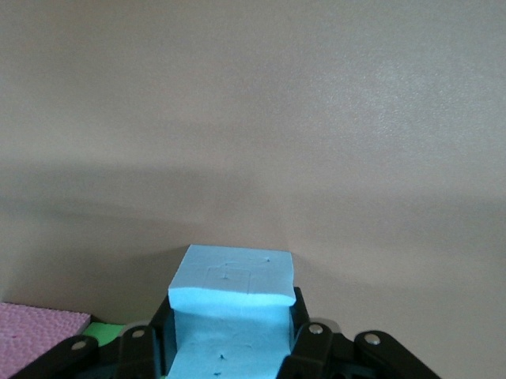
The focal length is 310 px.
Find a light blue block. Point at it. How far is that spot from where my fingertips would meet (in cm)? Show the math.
Where the fingertips would meet: at (234, 302), depth ≈ 16.4 cm
Light blue block: at (232, 296), depth ≈ 12.8 cm
Ahead = object depth − fingertip depth = 12.8 − 16.4 = -3.6 cm
Right of the fingertips ≈ 0.2 cm
Down from the fingertips ≈ -1.5 cm
Straight-line distance = √(ahead² + right² + down²) = √((-3.6)² + 0.2² + (-1.5)²) = 3.9 cm
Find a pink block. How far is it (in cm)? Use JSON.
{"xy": [30, 329], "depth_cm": 18.2}
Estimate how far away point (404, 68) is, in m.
0.171
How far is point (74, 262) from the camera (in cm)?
18.8
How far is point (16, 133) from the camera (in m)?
0.175
